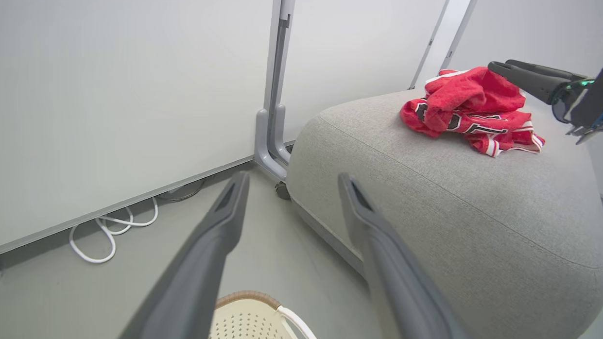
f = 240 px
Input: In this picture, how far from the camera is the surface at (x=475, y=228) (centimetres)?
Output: The camera is 32.6 centimetres from the surface at (x=475, y=228).
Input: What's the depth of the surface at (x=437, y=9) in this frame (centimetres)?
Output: The surface at (x=437, y=9) sits about 116.6 centimetres away.
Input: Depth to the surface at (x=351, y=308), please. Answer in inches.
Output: Roughly 20.7 inches from the viewpoint.
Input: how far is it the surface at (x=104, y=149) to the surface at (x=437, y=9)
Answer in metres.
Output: approx 1.527 metres
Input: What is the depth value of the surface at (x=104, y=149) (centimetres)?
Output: Close to 47.4 centimetres.
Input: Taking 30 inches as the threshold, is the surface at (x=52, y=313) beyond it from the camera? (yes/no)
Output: no
